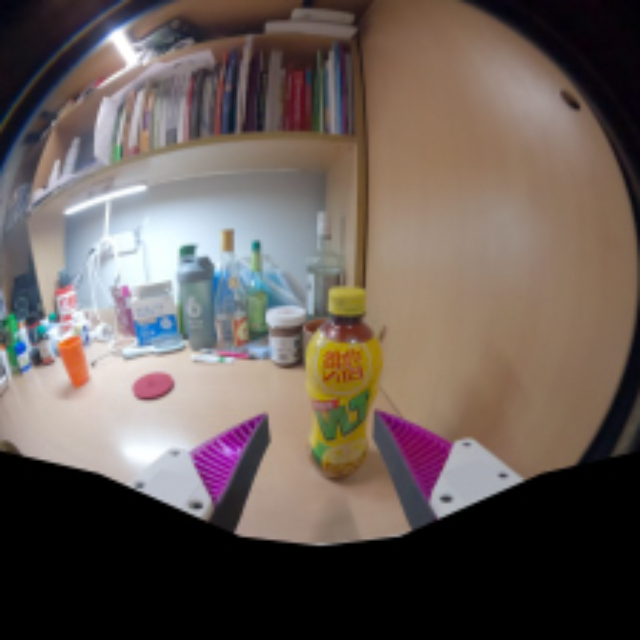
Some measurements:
**Question:** how wide would u say the plastic drink bottle is
[centimetres]
**Answer:** 5.9 centimeters

**Question:** Which one is more in the foreground, the wooden desk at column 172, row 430 or the plastic drink bottle?
**Answer:** the plastic drink bottle

**Question:** Can you tell how far the plain pale wall panel is from the camera? [centimetres]
**Answer:** 17.7 centimeters

**Question:** In the actual world, the plain pale wall panel at column 487, row 201 is how far from the plastic drink bottle at column 344, row 384? [centimetres]
**Answer:** 21.6 centimeters

